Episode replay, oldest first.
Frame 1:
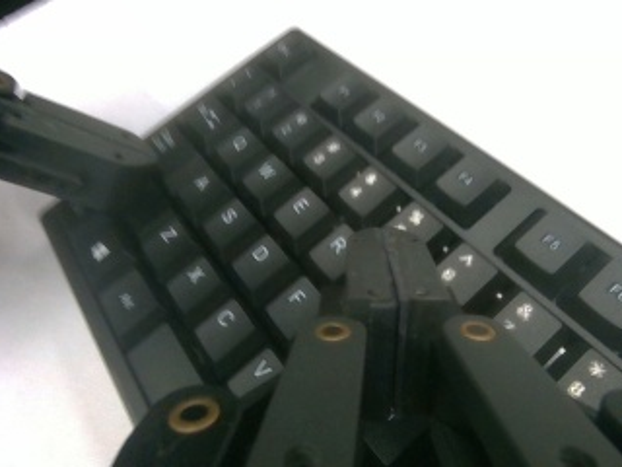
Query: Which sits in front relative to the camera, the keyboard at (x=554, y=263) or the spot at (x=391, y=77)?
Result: The keyboard at (x=554, y=263), by the look of it.
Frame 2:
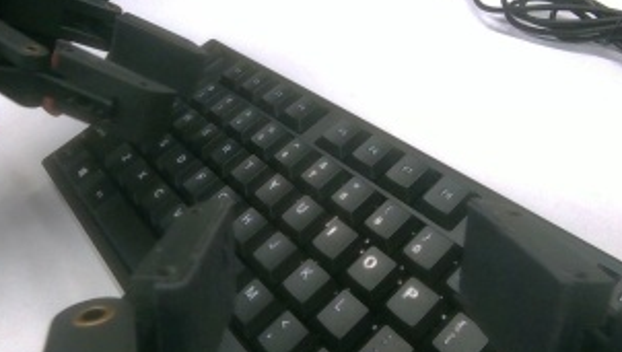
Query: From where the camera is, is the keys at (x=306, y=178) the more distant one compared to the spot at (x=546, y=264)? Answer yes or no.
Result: yes
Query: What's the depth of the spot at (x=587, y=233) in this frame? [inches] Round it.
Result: The spot at (x=587, y=233) sits about 7 inches away.
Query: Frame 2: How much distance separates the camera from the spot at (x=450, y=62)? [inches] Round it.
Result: Close to 10 inches.
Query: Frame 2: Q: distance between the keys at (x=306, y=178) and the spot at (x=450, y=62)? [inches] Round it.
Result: Best guess: 5 inches.
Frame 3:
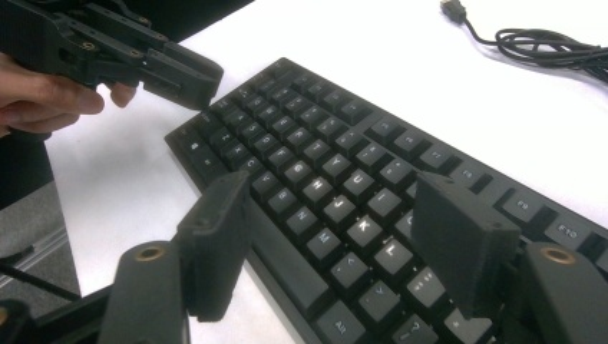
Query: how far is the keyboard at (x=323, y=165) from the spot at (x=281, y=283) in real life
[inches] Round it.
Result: I'd say 3 inches.
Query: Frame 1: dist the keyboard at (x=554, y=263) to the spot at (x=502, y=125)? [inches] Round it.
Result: Estimated: 3 inches.
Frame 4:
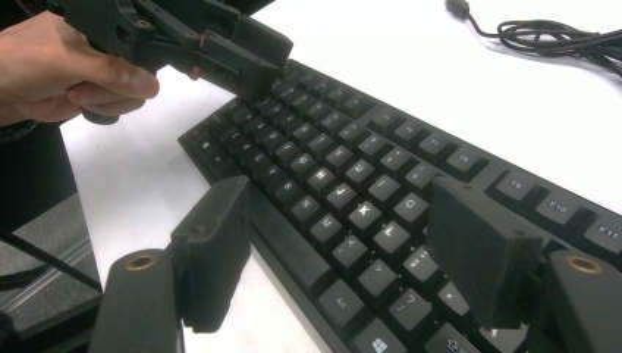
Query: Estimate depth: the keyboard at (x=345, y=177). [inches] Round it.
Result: Roughly 7 inches from the viewpoint.
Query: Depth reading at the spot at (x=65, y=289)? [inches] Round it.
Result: It's about 41 inches away.
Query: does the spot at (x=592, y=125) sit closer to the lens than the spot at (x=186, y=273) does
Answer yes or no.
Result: no
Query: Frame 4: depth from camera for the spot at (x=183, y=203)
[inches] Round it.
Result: It's roughly 9 inches from the lens.
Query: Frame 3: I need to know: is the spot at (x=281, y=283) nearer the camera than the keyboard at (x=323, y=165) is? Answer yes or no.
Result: yes
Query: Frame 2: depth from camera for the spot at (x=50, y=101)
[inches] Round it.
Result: Around 6 inches.
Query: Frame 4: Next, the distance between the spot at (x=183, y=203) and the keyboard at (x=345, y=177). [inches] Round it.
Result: It's about 5 inches.
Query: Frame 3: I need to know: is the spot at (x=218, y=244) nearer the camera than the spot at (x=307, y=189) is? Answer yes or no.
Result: yes
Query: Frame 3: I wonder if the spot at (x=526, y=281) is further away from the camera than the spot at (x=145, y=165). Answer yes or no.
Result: no
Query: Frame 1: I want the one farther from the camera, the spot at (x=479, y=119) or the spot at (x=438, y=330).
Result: The spot at (x=479, y=119) is deeper.
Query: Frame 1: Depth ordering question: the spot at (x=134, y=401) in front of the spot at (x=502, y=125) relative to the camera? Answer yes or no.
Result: yes
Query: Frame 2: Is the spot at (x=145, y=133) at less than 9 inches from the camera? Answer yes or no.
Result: yes
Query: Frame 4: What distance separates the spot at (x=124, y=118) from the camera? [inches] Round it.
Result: It's roughly 14 inches from the lens.
